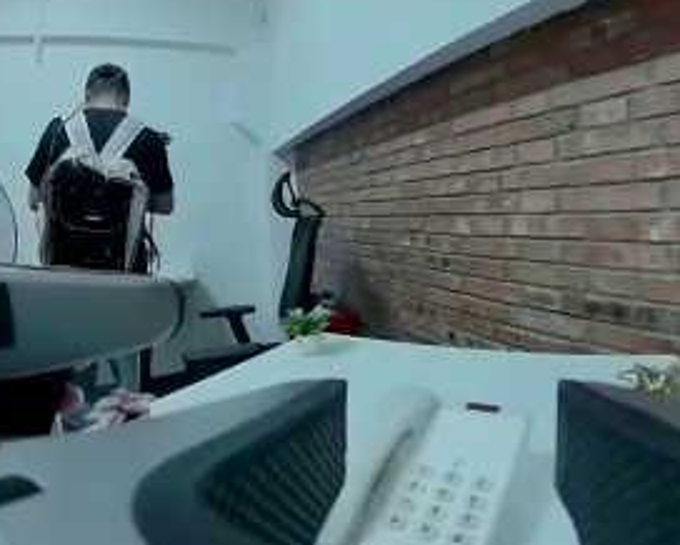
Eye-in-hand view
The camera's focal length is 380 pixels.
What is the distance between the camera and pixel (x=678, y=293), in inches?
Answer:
Approx. 19.7 in
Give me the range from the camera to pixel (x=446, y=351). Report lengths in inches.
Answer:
Approx. 28.8 in
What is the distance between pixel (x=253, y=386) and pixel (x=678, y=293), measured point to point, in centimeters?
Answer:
Approx. 76.9 cm
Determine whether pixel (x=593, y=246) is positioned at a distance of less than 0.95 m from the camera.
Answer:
Yep
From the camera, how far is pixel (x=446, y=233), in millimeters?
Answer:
Approx. 1099 mm
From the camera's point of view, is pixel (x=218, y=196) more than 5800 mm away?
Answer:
Nope
